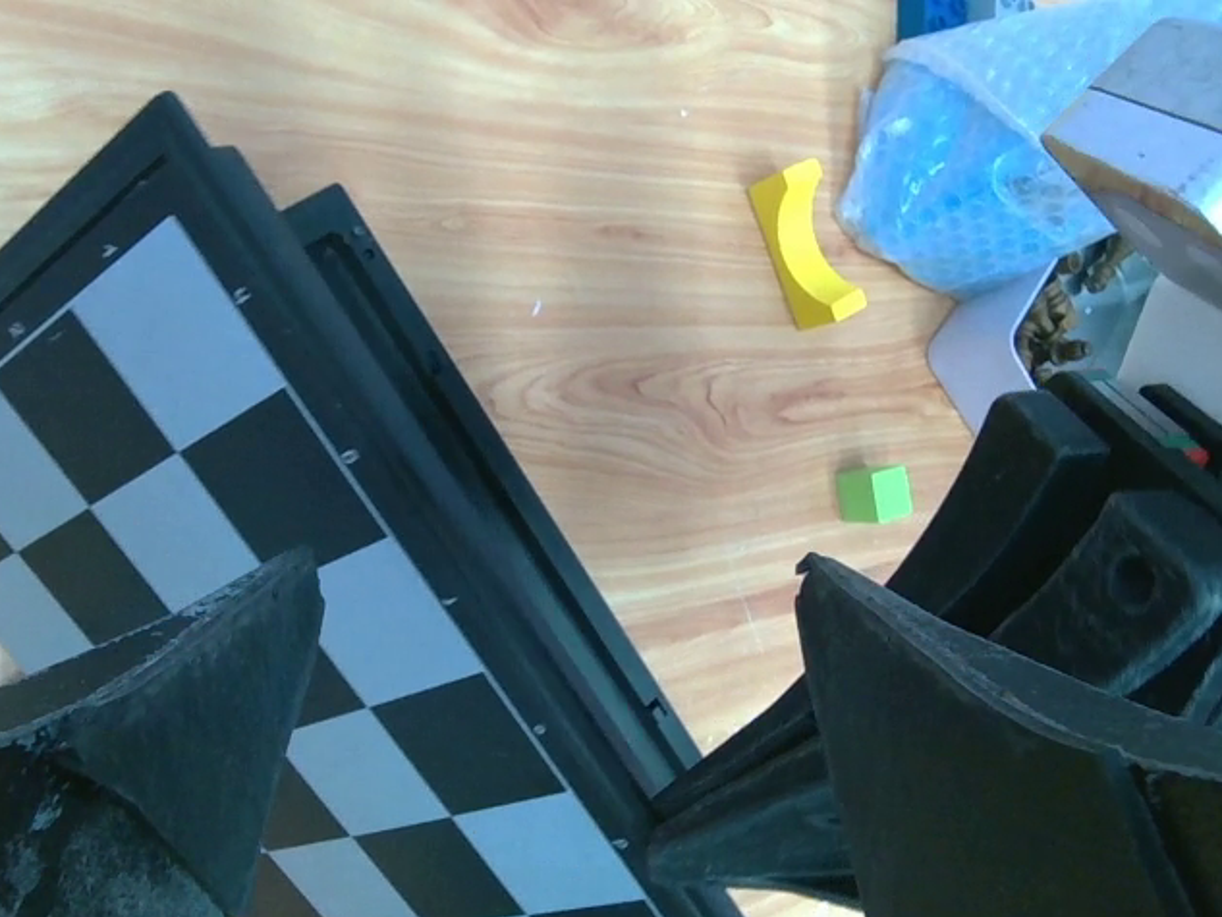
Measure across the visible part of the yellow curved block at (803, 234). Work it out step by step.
Physical size ≈ 7.4 cm
Endpoints: (782, 173), (835, 322)
Size in the image = √((835 − 782)² + (322 − 173)²) = 158 px
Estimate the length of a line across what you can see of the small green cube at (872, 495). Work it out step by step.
Physical size ≈ 3.5 cm
Endpoints: (839, 497), (910, 493)
Size in the image = √((910 − 839)² + (497 − 493)²) = 71 px
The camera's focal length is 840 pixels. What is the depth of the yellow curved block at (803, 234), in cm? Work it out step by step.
Depth = focal length × physical size ÷ size in the image = 840 × 7.4 ÷ 158 = 39.3 cm
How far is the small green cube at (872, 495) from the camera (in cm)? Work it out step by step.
Depth = focal length × physical size ÷ size in the image = 840 × 3.5 ÷ 71 = 41.4 cm
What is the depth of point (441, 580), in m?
0.161
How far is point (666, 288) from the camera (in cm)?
38.1
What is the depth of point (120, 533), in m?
0.179
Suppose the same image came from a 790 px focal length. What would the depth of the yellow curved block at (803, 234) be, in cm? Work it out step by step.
Depth = focal length × physical size ÷ size in the image = 790 × 7.4 ÷ 158 = 37.0 cm
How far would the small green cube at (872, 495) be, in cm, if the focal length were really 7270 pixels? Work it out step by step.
Depth = focal length × physical size ÷ size in the image = 7270 × 3.5 ÷ 71 = 358.4 cm
